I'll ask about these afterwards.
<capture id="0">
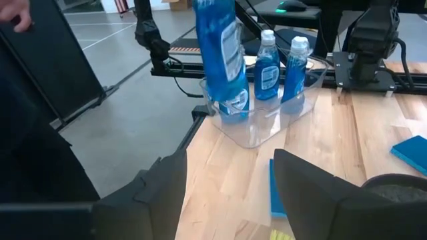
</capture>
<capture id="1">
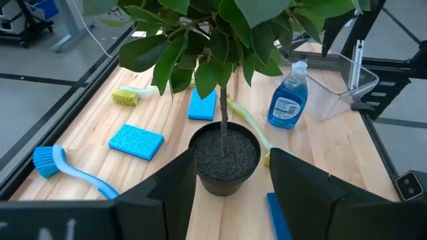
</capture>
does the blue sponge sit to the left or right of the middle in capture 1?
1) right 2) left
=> 2) left
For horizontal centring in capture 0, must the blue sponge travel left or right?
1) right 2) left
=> 2) left
